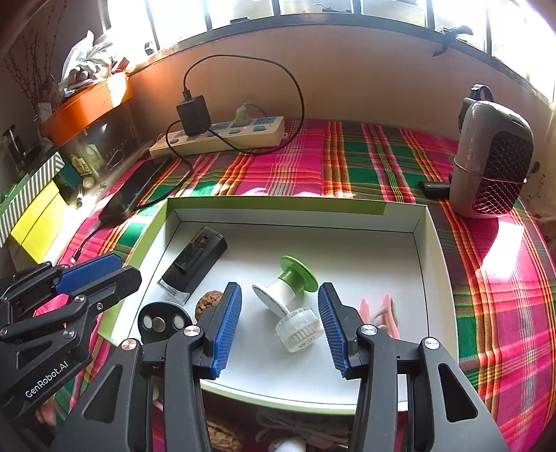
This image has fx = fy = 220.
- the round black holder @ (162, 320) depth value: 12 centimeters.
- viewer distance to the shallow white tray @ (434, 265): 13 centimeters.
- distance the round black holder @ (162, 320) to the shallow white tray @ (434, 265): 19 centimeters.
